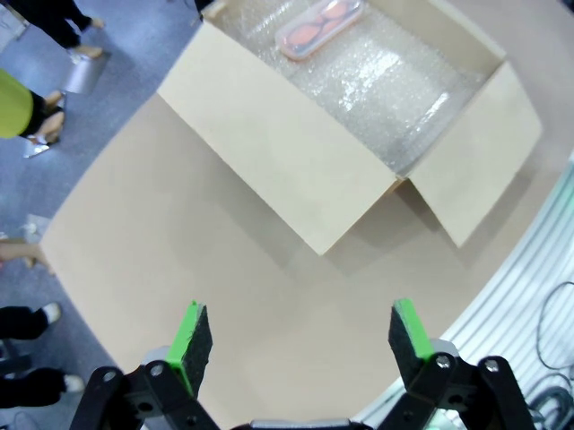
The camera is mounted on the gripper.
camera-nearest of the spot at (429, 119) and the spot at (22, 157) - The spot at (429, 119)
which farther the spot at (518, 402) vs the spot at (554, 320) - The spot at (554, 320)
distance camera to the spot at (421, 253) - 42.8 cm
